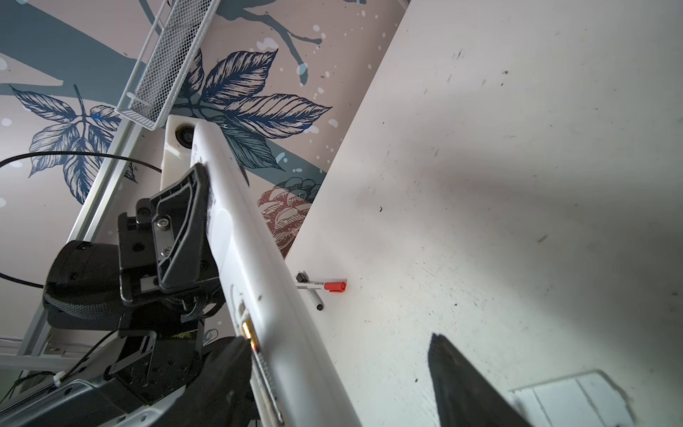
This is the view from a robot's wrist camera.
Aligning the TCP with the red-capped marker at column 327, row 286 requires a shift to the left.
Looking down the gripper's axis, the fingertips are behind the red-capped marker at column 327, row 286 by 22.7cm.
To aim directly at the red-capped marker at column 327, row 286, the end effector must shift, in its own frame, down.
